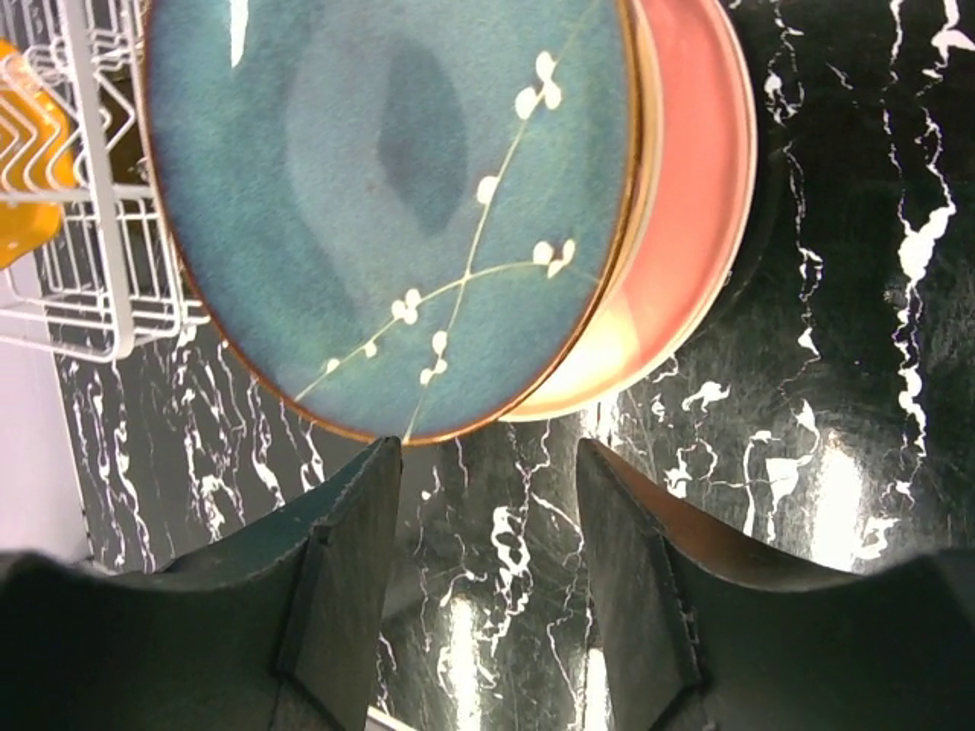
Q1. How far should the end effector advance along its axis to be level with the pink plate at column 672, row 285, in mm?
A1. Roughly 90 mm.

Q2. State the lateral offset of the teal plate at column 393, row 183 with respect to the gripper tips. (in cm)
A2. Around 3.4 cm left.

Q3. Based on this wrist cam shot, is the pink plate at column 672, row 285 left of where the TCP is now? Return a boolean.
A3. false

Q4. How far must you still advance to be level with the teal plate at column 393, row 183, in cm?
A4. 11.3 cm from the fingertips.

